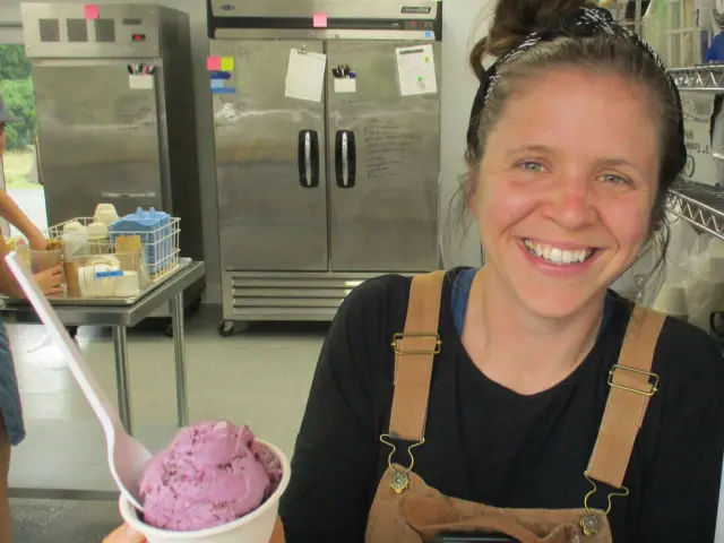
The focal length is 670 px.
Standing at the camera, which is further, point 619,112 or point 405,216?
point 405,216

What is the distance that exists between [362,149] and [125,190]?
1.50 metres

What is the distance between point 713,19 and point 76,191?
12.6 ft

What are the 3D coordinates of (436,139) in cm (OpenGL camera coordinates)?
(45, 79, -405)

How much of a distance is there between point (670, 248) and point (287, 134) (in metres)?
2.37

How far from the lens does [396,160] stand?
410cm

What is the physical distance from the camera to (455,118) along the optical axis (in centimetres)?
473

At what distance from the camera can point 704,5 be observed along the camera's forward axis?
142cm

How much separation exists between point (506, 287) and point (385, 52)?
3.16 meters

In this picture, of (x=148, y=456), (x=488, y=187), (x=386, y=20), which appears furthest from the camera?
(x=386, y=20)

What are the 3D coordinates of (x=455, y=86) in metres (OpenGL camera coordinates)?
(0.65, 1.29, -4.69)

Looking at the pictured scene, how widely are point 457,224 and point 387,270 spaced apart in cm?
304

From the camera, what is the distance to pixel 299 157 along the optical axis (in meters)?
4.07

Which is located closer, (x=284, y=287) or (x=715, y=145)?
(x=715, y=145)

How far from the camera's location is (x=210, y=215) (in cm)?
488

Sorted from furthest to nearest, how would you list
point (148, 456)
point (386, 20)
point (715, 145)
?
point (386, 20) → point (715, 145) → point (148, 456)

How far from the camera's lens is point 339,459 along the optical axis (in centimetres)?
112

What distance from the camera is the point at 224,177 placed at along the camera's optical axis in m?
4.17

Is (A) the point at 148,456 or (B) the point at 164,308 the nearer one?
(A) the point at 148,456

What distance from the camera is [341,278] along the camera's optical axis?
14.1ft

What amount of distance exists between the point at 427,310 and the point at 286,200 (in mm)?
3126

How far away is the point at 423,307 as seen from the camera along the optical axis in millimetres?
1154

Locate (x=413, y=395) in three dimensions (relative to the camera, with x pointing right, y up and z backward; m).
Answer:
(0.08, -0.20, -1.08)
